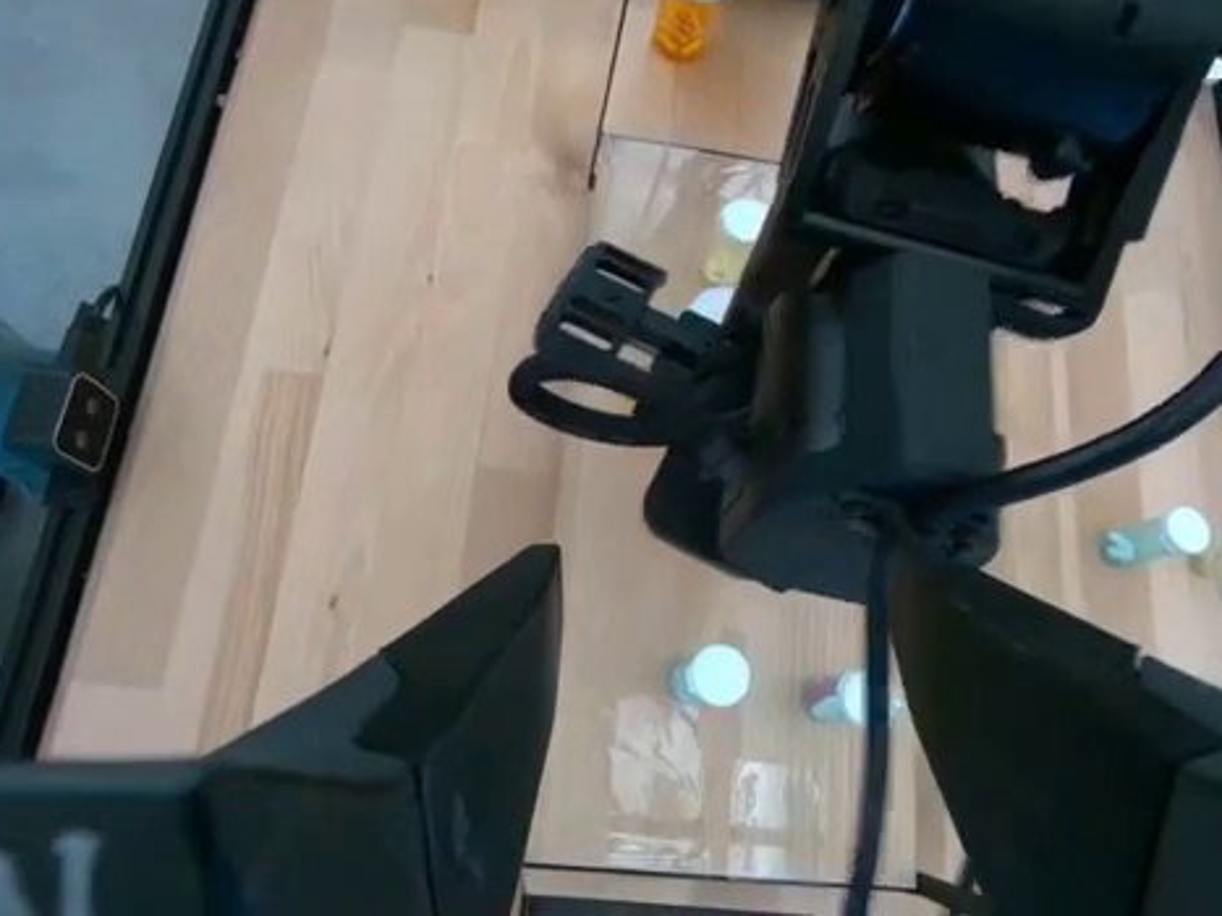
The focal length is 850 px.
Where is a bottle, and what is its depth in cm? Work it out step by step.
Position in the image: (1173, 535)
Endpoints: (1099, 546), (1210, 528)
Size in pixels = sqrt((1210 - 1099)^2 + (546 - 528)^2) = 112 px
True size: about 6.6 cm
Distance = focal length * true size / size in pixels = 850 * 6.6 / 112 = 50.1 cm
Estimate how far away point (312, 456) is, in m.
0.476
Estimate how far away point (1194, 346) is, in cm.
58.8
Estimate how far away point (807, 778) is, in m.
0.419
